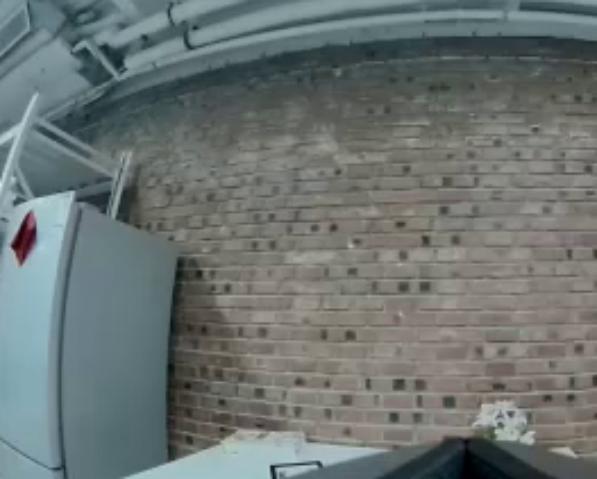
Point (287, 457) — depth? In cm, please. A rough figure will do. 104 cm
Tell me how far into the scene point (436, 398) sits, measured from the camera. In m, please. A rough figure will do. 1.02 m
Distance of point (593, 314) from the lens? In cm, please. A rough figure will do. 83 cm
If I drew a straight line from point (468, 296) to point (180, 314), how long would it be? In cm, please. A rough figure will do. 124 cm
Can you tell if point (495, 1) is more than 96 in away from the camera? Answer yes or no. no
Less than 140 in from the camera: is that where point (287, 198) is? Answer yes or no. yes
